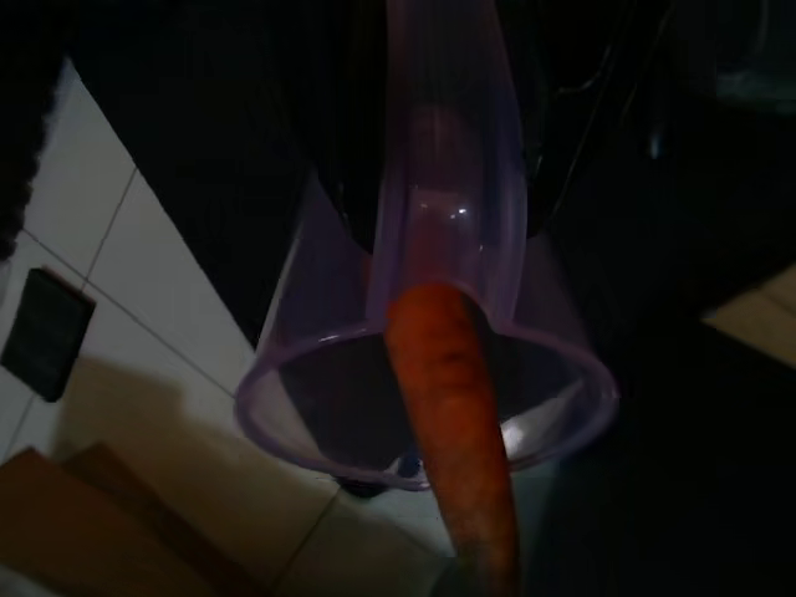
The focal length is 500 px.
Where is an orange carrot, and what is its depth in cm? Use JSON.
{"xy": [455, 422], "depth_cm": 7.7}
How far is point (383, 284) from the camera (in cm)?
7.9
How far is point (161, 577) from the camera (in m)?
0.812
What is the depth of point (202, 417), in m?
0.898
